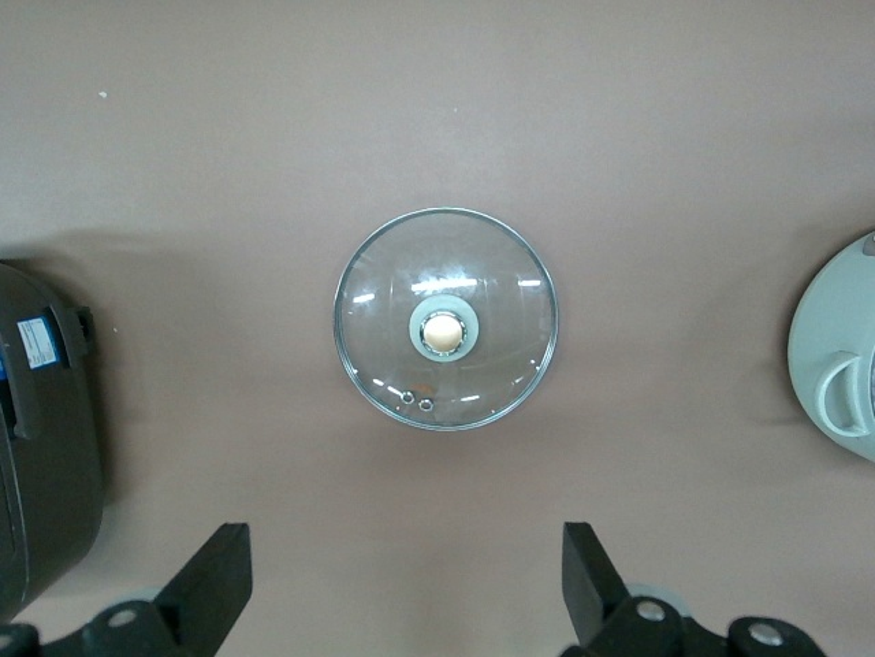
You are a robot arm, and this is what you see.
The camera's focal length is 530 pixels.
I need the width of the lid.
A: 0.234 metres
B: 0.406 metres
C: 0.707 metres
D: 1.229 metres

A

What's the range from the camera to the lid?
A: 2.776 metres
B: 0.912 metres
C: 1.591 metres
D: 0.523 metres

D

